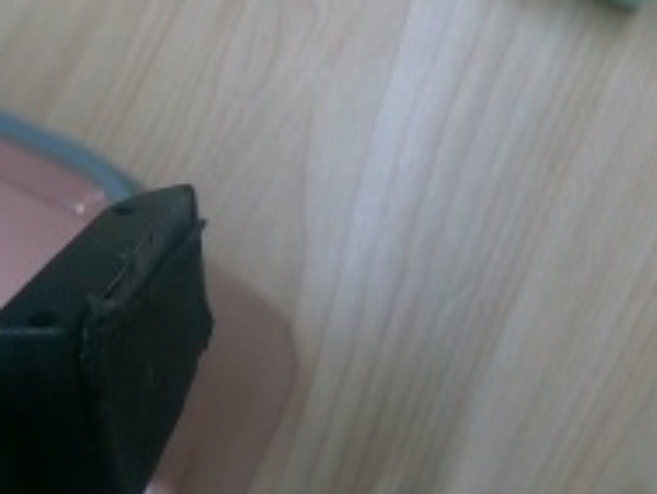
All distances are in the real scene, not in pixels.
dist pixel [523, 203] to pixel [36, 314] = 16.2 centimetres.
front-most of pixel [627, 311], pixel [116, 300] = Pixel [116, 300].
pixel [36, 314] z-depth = 7.5 centimetres.
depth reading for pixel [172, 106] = 26.6 centimetres.
